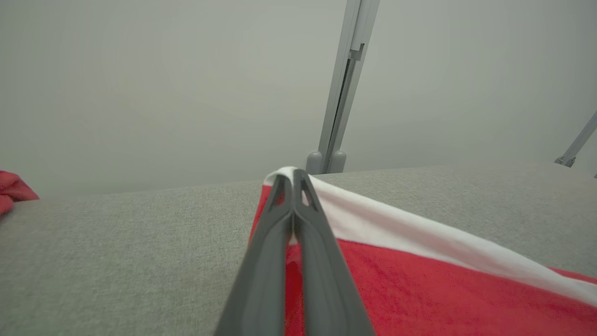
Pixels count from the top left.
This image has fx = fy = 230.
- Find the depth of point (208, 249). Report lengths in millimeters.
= 177
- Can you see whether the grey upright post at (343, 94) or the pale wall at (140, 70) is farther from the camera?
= grey upright post
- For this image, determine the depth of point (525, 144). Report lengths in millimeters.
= 792
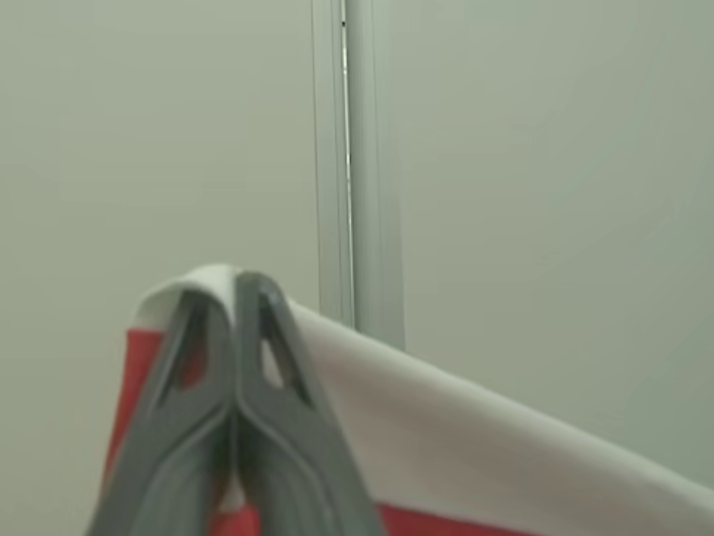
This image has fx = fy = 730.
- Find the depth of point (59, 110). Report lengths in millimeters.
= 502
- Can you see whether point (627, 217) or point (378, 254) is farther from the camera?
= point (627, 217)
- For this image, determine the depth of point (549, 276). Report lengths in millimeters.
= 680
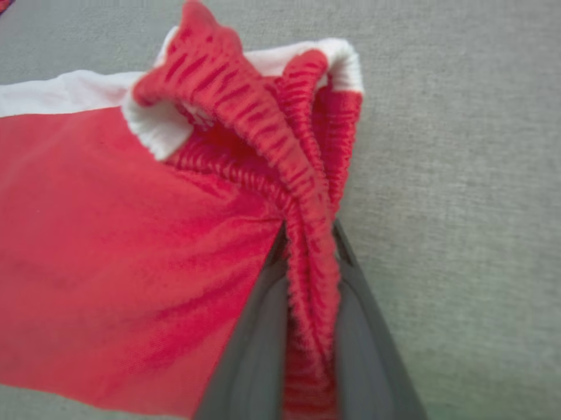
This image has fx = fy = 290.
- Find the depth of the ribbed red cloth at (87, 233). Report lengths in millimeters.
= 157
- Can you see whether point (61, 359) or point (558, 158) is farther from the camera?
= point (61, 359)
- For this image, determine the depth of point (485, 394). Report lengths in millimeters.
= 85
